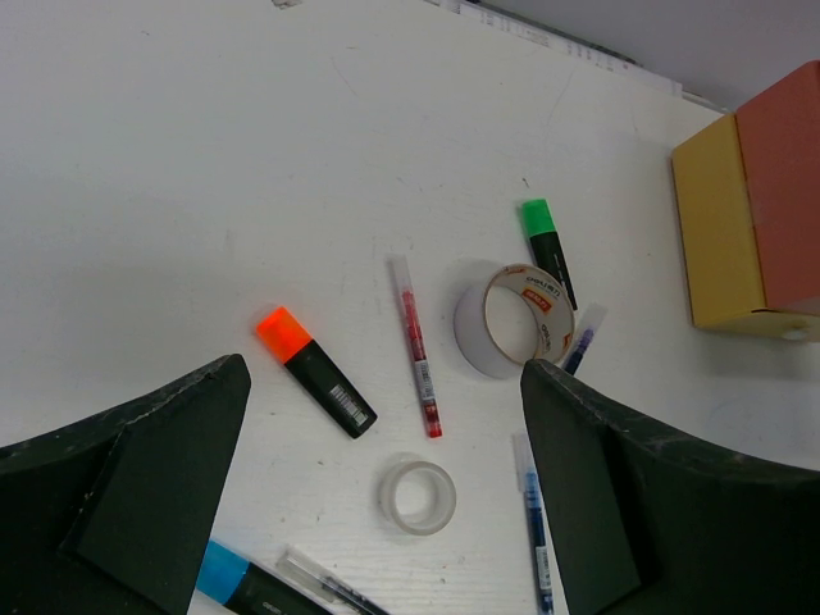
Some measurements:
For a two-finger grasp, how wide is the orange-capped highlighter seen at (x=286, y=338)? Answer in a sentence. Side to side, the width of the orange-capped highlighter seen at (x=286, y=338) is about 26 mm.
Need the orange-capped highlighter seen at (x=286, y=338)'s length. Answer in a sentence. Physically, the orange-capped highlighter seen at (x=286, y=338) is about 104 mm in length.
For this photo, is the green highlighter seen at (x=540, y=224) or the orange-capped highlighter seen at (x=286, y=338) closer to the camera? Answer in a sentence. Looking at the green highlighter seen at (x=540, y=224) and the orange-capped highlighter seen at (x=286, y=338), the camera sits closer to the orange-capped highlighter.
